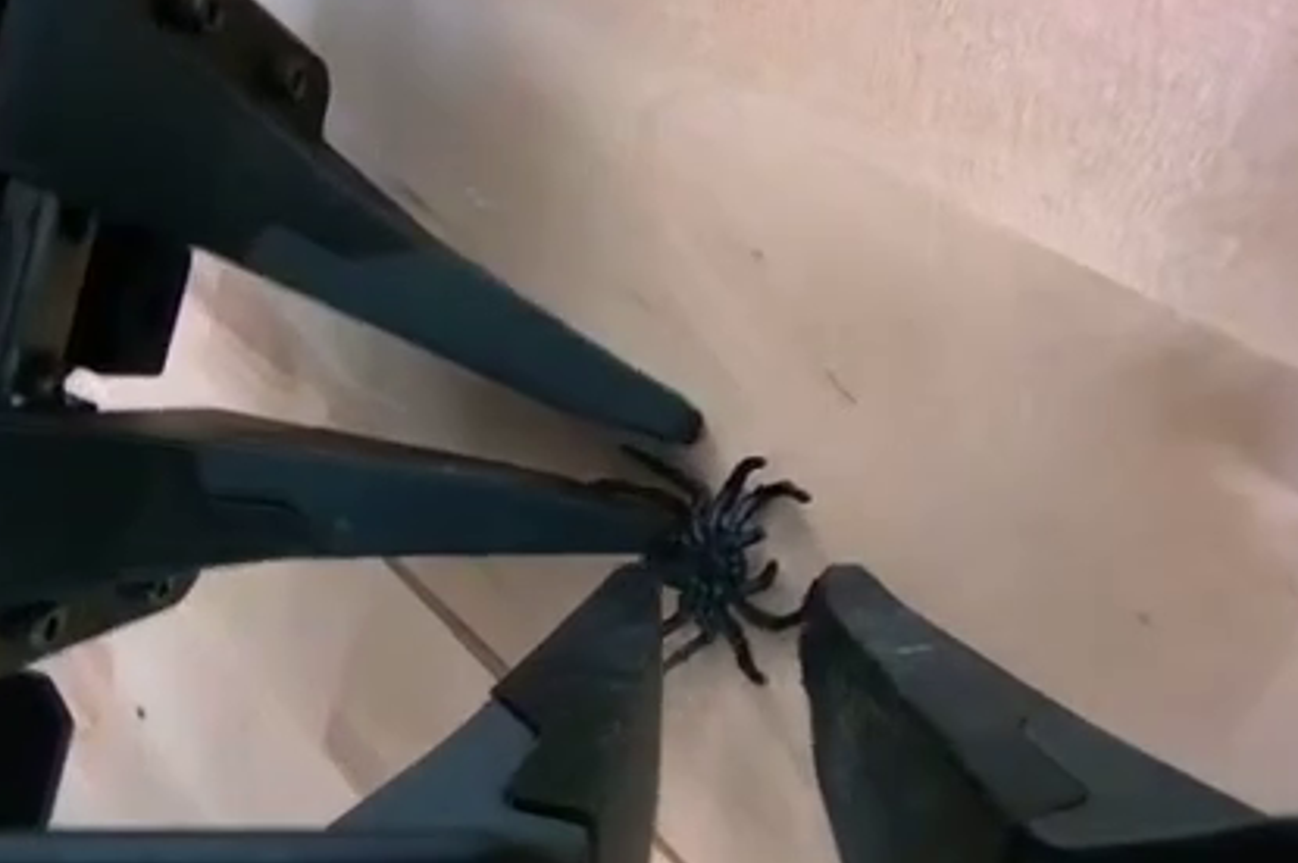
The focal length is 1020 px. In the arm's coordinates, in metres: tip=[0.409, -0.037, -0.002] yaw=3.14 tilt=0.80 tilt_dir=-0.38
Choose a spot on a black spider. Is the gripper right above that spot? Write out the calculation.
Black spider: pixel (727, 558)
Going straight down, the gripper lands at: (755, 624)
Gap right in the picture: about -0.002 m
Gap up in the picture: about 0.007 m
Picture right, in the arm's axes = (cos(yaw), sin(yaw)) = (cos(3.14), sin(3.14)) = (-1.000, 0.002)
Picture up, in the arm's axes = (-sin(yaw), cos(yaw)) = (-0.002, -1.000)
Move = gap right * picture right + gap up * picture up = -0.002 * (-1.000, 0.002) + 0.007 * (-0.002, -1.000) = (0.002, -0.007) m
Target = tip + move = (0.409, -0.037) + (0.002, -0.007) = (0.411, -0.044) m
Distance to move = sqrt(0.002^2 + (-0.007)^2) = 0.007 m
Lined up (within 0.02 m)? 0.007 < 0.02, so yes
